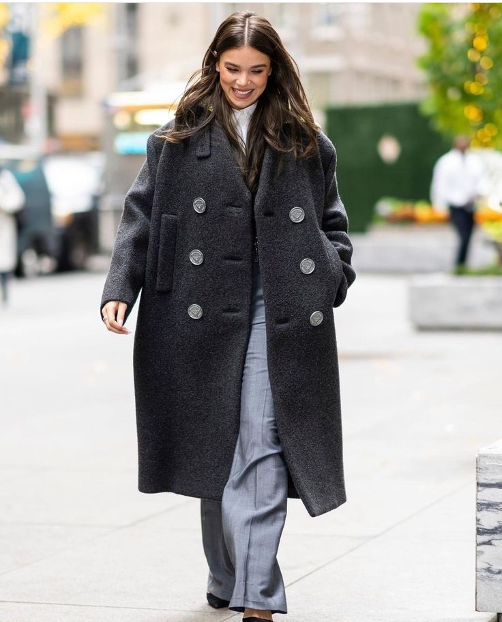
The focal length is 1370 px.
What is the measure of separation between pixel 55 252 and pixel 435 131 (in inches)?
301

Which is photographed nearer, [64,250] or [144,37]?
[64,250]

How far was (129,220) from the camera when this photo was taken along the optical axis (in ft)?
13.1

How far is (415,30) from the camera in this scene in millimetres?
16109

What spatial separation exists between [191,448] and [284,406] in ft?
1.04

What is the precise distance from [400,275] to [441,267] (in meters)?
0.65

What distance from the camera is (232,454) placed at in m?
3.86

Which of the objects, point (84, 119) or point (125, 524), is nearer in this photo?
point (125, 524)

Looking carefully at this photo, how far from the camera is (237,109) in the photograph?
3922mm

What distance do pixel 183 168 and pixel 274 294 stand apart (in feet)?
1.49

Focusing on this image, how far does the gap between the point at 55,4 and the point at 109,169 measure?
7565 millimetres

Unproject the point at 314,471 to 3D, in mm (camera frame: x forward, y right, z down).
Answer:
(3861, 179, 452)

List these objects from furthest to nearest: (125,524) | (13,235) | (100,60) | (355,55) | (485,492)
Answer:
(100,60), (355,55), (13,235), (125,524), (485,492)

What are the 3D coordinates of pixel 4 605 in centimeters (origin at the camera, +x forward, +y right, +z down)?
(425, -76, 91)

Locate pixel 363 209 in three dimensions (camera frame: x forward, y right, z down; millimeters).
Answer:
(25859, 2115, -1922)

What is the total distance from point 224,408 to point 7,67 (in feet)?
94.3

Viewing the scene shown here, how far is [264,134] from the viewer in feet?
12.8

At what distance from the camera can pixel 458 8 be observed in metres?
17.3

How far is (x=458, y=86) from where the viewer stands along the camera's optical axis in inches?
606

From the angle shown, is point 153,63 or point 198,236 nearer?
point 198,236

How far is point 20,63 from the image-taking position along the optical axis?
97.9 ft

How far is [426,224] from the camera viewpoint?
22.8m

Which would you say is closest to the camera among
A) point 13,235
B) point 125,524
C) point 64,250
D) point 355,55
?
point 125,524
